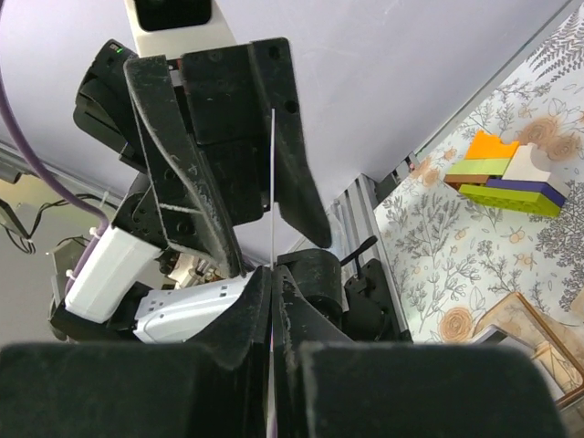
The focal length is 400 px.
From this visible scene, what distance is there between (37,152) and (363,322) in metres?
0.625

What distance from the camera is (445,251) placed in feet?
1.520

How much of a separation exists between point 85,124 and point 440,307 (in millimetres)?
386

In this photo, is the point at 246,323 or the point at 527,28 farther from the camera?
the point at 527,28

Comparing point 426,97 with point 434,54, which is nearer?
point 434,54

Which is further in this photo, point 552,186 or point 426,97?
point 426,97

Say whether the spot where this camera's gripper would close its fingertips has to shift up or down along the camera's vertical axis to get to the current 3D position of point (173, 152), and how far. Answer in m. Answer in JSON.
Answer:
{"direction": "up", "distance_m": 0.051}

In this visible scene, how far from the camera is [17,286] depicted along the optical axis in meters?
1.961

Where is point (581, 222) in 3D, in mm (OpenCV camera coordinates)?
(247, 3, 345)

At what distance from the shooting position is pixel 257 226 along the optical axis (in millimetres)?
806

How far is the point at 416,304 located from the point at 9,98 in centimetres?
68.4

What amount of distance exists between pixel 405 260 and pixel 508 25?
368 millimetres

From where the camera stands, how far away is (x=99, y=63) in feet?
0.854

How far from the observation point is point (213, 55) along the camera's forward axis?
208 mm

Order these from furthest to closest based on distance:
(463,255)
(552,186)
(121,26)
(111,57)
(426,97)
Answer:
1. (426,97)
2. (121,26)
3. (463,255)
4. (552,186)
5. (111,57)

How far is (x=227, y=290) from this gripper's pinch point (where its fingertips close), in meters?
0.315

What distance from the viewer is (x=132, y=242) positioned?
390 millimetres

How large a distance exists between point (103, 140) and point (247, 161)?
0.148 metres

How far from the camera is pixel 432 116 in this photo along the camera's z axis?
65.5cm

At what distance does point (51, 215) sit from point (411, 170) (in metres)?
0.689

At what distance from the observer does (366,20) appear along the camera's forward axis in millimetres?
563

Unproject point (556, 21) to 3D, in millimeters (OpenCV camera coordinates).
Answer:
(325, -243, 499)

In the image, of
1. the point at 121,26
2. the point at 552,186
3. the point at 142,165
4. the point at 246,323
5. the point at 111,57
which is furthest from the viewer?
the point at 121,26

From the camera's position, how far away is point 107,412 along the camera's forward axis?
0.029 meters

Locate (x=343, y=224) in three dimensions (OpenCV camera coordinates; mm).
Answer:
(89, 11, 693)

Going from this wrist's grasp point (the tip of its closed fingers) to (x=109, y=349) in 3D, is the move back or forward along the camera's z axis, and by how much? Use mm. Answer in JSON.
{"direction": "back", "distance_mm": 116}

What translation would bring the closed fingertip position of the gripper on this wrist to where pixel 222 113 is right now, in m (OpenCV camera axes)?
(-0.031, -0.077, 0.065)
